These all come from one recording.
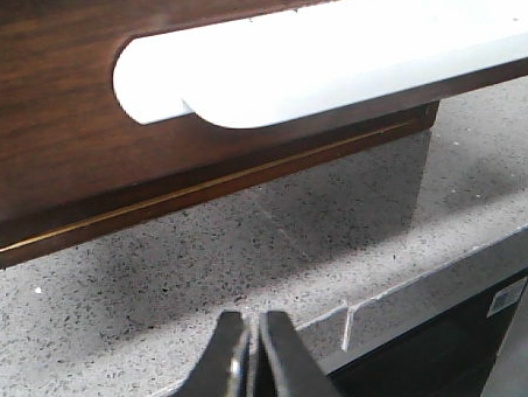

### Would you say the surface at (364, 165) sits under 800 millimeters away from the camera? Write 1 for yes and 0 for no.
1

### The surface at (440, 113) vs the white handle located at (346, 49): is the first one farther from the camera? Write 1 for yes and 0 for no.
1

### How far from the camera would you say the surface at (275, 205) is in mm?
406

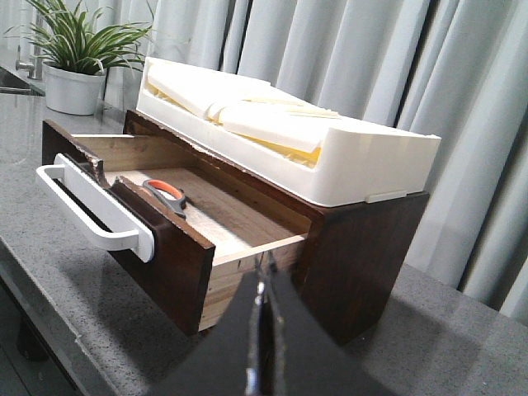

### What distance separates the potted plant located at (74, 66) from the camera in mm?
1227

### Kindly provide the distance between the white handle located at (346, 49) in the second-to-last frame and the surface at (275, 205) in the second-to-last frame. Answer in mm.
192

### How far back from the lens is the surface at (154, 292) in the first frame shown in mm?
337

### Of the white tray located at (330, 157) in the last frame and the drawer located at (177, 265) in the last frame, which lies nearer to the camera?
drawer

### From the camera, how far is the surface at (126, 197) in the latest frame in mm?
351

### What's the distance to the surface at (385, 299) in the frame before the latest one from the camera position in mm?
346

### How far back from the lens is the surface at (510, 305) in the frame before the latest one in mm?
512

